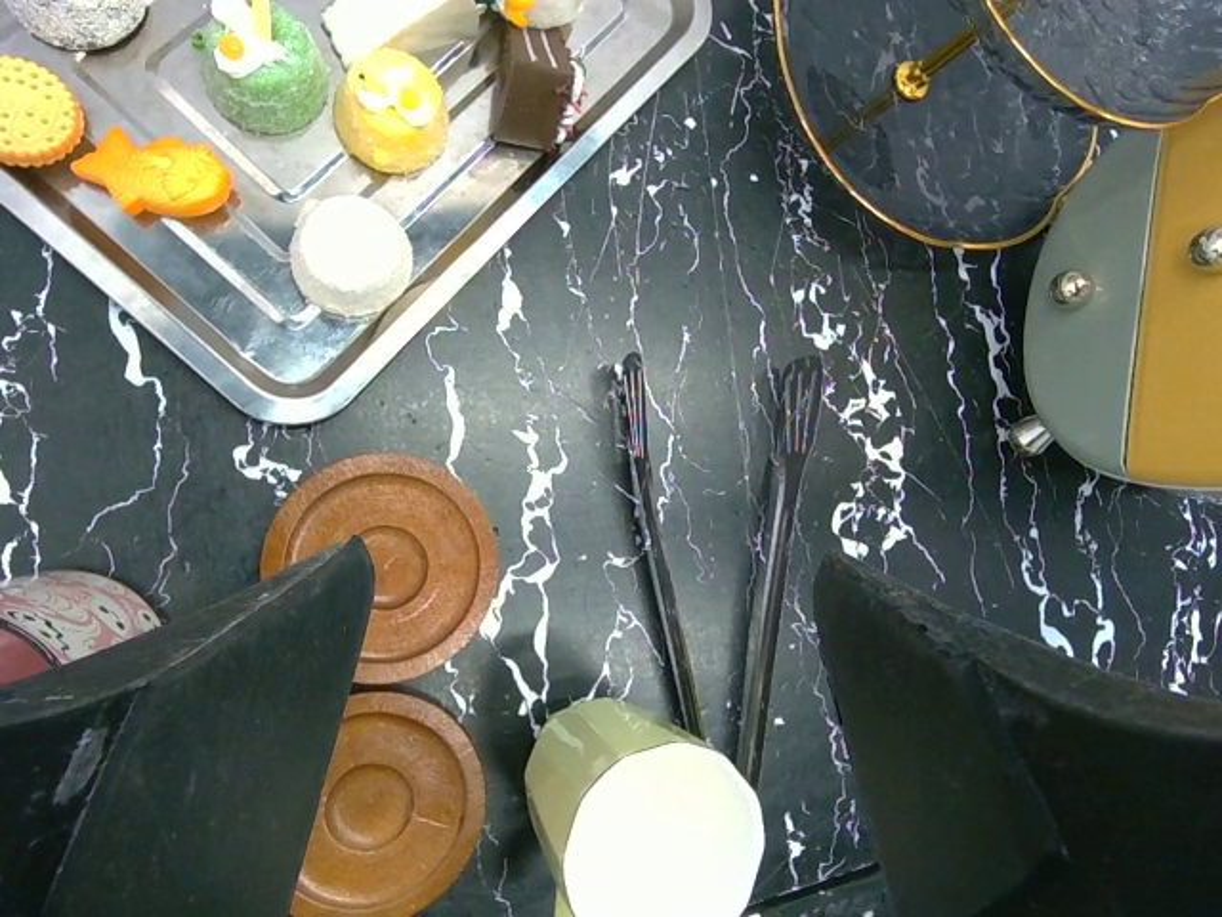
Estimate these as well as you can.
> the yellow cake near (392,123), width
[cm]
5.2 cm wide.
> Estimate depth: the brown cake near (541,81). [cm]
The camera is 35.7 cm from the brown cake near (541,81).
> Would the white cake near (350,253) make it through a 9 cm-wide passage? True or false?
true
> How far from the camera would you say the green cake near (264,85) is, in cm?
I'd say 33.1 cm.
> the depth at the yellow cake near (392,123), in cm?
Its depth is about 34.7 cm.
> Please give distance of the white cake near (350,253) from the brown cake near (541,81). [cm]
Estimated: 12.4 cm.
